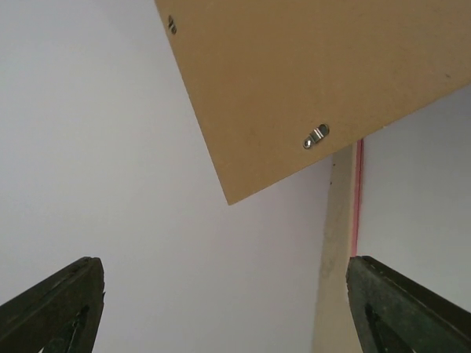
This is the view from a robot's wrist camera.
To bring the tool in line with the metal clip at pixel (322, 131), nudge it right.
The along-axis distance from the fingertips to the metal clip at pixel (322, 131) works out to 12.3 centimetres.
